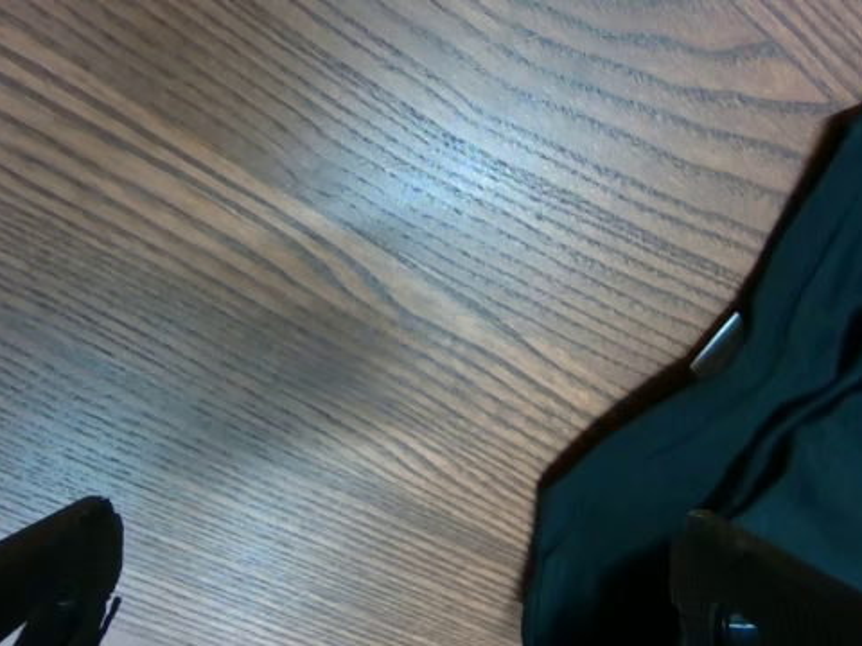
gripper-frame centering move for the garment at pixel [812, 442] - Right: 17 centimetres, down: 7 centimetres
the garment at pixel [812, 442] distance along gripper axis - 12 centimetres
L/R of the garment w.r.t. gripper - Right
